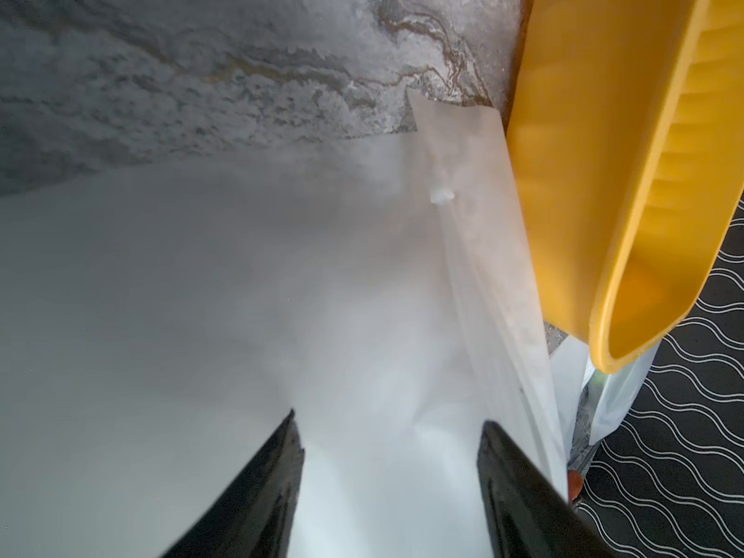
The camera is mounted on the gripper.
What do the fingertips have to move, sideways, up/down and forward/back, to reach the yellow tray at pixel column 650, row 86?
(A) 8.1 centimeters to the right, then 9.0 centimeters up, then 4.8 centimeters forward
(B) 8.1 centimeters to the left, then 9.0 centimeters down, then 4.8 centimeters forward
(C) 8.1 centimeters to the left, then 9.0 centimeters up, then 4.8 centimeters forward
(D) 8.1 centimeters to the right, then 9.0 centimeters down, then 4.8 centimeters forward
(A) 8.1 centimeters to the right, then 9.0 centimeters up, then 4.8 centimeters forward
